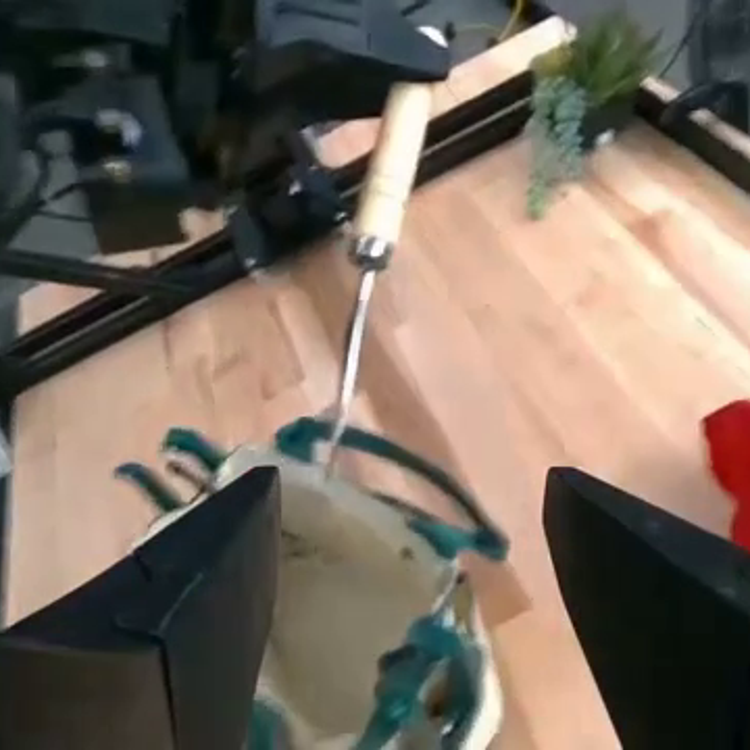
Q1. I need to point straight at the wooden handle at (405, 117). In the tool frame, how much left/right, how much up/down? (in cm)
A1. right: 0.5 / up: 5.8

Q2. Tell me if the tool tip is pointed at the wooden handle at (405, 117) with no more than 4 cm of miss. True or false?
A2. false

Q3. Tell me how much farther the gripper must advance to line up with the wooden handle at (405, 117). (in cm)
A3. 16.9

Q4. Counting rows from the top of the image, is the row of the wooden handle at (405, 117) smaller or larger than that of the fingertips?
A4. smaller

